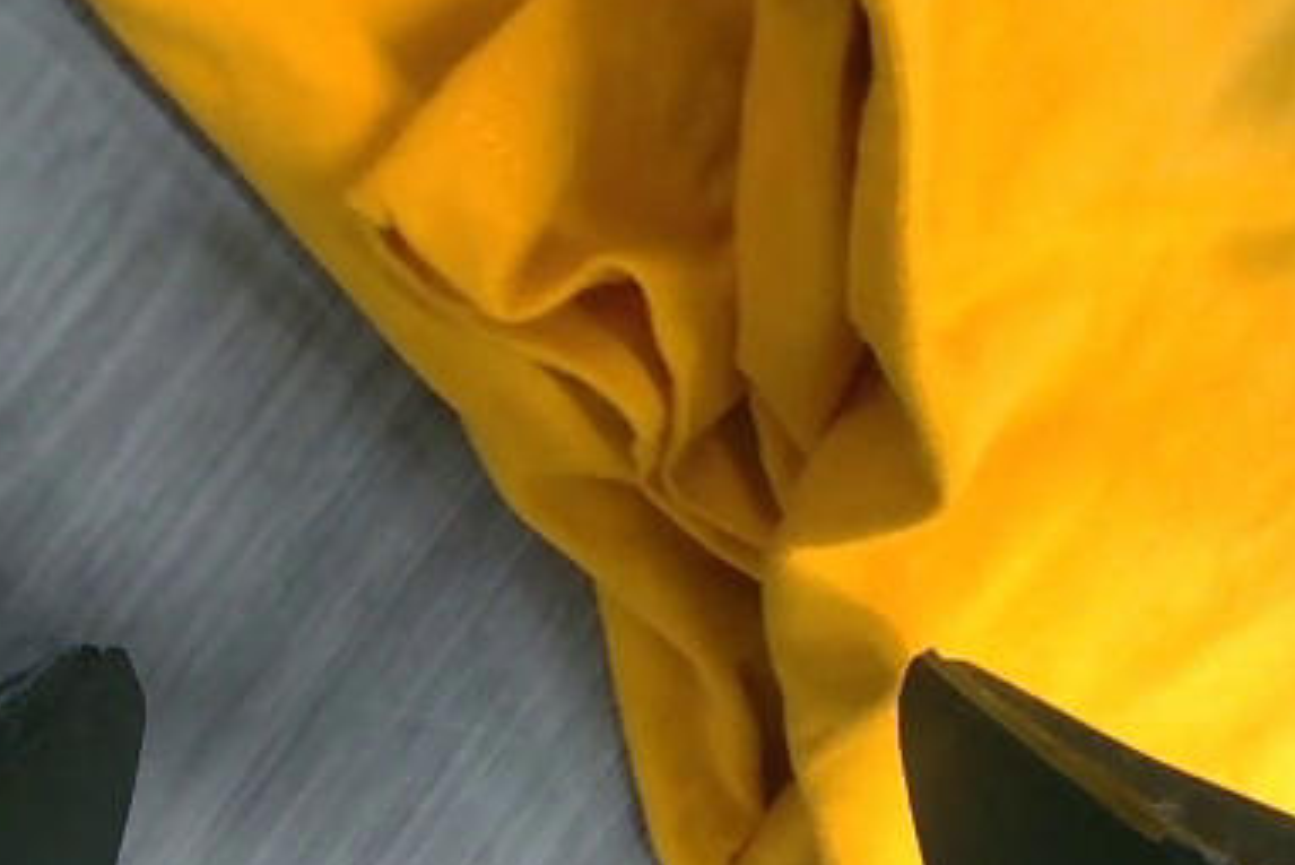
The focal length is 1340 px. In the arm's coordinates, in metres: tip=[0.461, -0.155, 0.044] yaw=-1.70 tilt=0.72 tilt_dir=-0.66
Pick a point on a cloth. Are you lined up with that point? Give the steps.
Cloth: pixel (984, 181)
Where the gripper would land if it went straight down: (432, 602)
Error right in the picture ≈ 0.036 m
Error up in the picture ≈ 0.054 m
Picture right, in the arm's axes = (cos(yaw), sin(yaw)) = (cos(-1.70), sin(-1.70)) = (-0.129, -0.992)
Picture up, in the arm's axes = (-sin(yaw), cos(yaw)) = (0.992, -0.129)
Move = error right × picture right + error up × picture up = 0.036 × (-0.129, -0.992) + 0.054 × (0.992, -0.129) = (0.049, -0.043) m
Goal = tip + move = (0.461, -0.155) + (0.049, -0.043) = (0.510, -0.198) m
Length of the move = √(0.049² + (-0.043)²) = 0.065 m
Lined up (within 0.02 m)? 0.065 ≥ 0.02, so no
